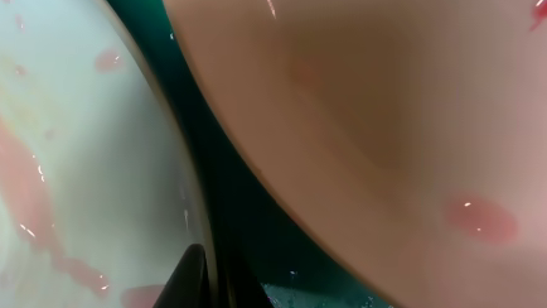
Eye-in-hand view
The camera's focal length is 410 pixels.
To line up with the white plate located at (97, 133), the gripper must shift left.
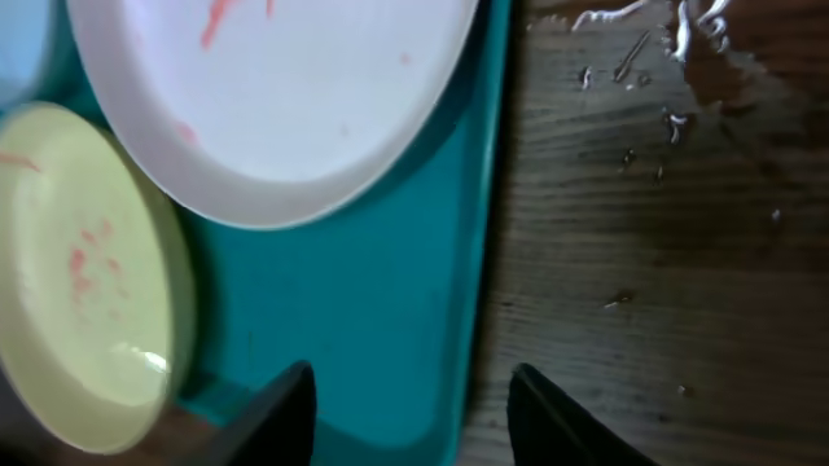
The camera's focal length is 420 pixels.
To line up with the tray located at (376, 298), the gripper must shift left.
